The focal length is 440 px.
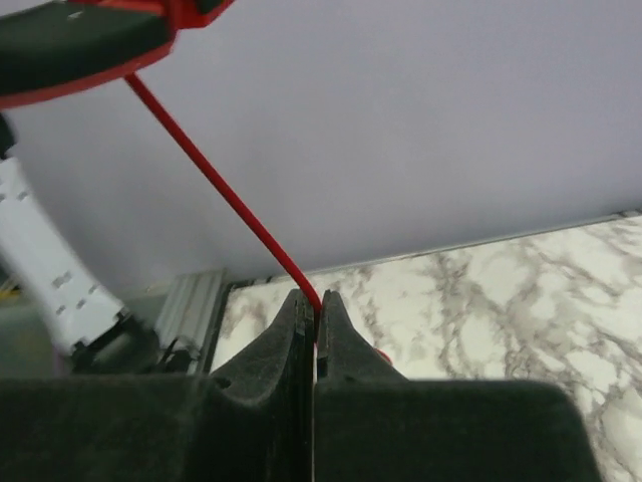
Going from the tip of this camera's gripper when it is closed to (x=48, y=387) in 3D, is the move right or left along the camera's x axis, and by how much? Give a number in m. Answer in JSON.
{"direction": "left", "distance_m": 0.021}

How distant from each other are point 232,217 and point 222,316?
0.16 m

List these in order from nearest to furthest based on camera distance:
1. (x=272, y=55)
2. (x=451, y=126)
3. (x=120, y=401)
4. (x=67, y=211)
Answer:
(x=120, y=401) → (x=272, y=55) → (x=451, y=126) → (x=67, y=211)

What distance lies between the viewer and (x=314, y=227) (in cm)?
74.1

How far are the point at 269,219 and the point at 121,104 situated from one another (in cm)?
27.4

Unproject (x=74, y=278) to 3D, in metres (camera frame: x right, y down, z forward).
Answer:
(-0.243, 0.037, 0.436)

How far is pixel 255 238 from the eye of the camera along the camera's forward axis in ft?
2.46

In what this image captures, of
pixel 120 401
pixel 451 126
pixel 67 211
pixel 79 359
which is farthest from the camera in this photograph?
pixel 67 211

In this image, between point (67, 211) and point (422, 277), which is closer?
point (422, 277)

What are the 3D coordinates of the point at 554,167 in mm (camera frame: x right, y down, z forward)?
(379, -120, 692)

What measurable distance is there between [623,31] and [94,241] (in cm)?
87.4

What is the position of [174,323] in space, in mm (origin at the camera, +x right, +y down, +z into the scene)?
(-229, 129, 686)

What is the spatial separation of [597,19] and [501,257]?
0.35 meters

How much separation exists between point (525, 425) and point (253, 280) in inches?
29.45

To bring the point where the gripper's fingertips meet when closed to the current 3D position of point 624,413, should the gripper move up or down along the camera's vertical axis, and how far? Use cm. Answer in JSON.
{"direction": "down", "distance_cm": 15.1}

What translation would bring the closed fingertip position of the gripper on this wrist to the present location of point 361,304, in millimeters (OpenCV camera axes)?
(60, 73, 485)

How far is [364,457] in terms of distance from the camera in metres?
0.03

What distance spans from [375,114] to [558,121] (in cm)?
28.3

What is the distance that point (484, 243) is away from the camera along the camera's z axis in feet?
2.29

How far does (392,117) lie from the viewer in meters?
0.65

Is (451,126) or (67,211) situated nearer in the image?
(451,126)

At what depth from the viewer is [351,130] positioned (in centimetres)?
65.5

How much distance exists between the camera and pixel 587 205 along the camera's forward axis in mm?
729

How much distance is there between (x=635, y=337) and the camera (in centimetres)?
48.4

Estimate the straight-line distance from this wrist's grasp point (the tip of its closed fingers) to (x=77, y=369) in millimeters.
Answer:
386

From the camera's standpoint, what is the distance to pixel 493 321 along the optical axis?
552 mm

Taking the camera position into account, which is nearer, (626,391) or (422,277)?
(626,391)
